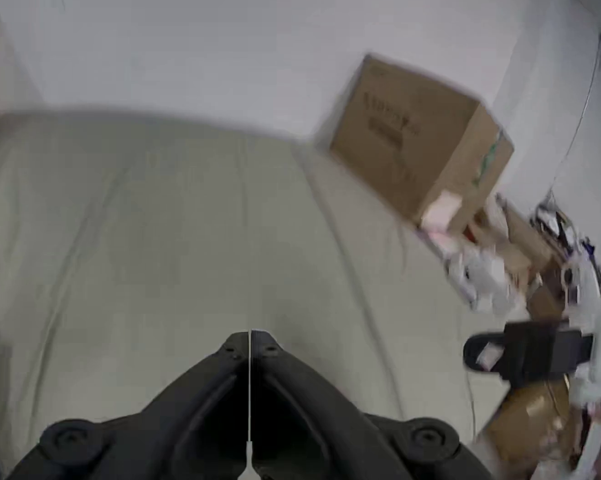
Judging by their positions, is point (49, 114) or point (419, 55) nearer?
point (49, 114)

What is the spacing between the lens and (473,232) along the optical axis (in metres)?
1.12

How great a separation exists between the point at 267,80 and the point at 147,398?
1.06m

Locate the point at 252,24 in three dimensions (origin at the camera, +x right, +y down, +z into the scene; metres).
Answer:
(-0.134, -0.784, 0.715)

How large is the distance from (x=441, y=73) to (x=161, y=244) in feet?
5.57

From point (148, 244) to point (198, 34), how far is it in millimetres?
794

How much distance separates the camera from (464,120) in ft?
2.24

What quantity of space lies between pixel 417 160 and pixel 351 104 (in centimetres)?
47.2

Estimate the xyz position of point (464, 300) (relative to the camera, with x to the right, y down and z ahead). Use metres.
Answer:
(0.487, 0.176, 0.664)

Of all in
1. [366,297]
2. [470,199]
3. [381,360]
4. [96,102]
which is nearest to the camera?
[381,360]

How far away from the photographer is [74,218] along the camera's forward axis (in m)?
0.31

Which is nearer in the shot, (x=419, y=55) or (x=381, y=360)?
(x=381, y=360)

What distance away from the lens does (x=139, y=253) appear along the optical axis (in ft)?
1.09

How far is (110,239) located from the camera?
32.5 cm

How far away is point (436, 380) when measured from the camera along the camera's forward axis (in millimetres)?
391

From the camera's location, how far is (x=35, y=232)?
254 millimetres

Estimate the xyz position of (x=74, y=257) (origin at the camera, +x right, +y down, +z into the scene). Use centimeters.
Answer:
(-31.7, 3.0, 27.0)

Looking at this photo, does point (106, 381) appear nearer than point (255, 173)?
Yes

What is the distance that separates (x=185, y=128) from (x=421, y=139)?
0.83 m

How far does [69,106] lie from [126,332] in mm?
917

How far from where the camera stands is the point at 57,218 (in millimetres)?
294

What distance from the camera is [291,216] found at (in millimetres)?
588

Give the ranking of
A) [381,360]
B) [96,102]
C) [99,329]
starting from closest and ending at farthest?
[99,329] → [381,360] → [96,102]
